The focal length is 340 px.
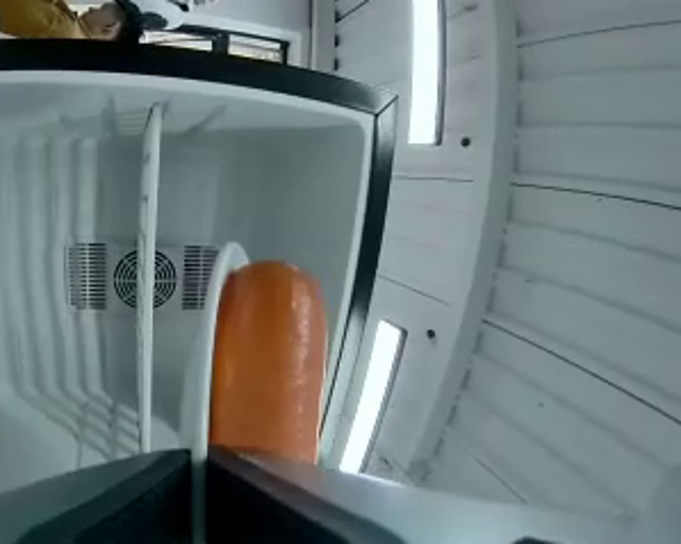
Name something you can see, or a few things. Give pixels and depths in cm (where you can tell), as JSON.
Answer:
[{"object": "sausage", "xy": [265, 367], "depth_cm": 12.5}, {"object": "plate", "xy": [206, 317]}]

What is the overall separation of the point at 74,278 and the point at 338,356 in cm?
32.0

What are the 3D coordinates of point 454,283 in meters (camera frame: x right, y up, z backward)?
(0.671, -0.064, -2.162)

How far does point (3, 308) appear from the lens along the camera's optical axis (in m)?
0.28

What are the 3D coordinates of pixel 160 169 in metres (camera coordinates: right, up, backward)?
(-0.203, 0.126, -0.358)

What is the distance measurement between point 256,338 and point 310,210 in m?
0.21

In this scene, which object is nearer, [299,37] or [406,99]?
[406,99]

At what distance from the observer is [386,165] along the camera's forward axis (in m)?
0.28

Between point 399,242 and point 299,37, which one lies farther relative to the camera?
point 299,37

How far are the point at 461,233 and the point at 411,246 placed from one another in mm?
415

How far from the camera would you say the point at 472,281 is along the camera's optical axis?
1849 millimetres

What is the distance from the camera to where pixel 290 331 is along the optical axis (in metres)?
0.13

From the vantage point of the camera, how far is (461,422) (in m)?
2.06

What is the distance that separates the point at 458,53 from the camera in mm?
2037

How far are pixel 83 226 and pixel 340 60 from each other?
3353mm

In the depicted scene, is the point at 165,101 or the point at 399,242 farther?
the point at 399,242

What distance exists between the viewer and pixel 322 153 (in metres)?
0.29

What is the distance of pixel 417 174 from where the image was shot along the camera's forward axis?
2.40 m
